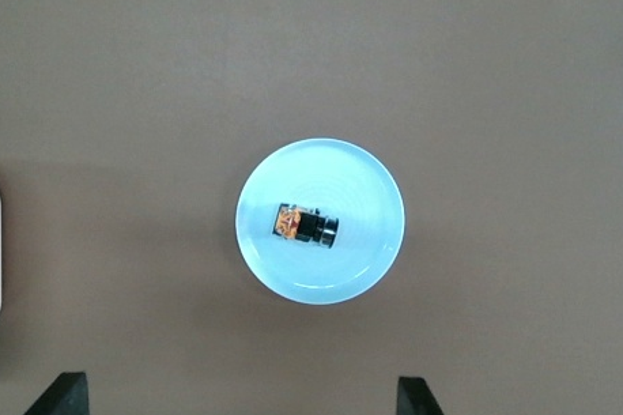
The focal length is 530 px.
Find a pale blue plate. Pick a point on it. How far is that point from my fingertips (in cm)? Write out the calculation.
Where the fingertips would meet: pixel (247, 389), depth ≈ 16.4 cm
Pale blue plate: pixel (331, 176), depth ≈ 57.9 cm
Ahead = object depth − fingertip depth = 57.9 − 16.4 = 41.5 cm
Right of the fingertips ≈ 6.5 cm
Down from the fingertips ≈ -8.4 cm
Total distance = √(ahead² + right² + down²) = √(41.5² + 6.5² + (-8.4)²) = 42.8 cm
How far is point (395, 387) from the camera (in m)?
0.617
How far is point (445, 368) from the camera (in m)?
0.615
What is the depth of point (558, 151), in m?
0.585
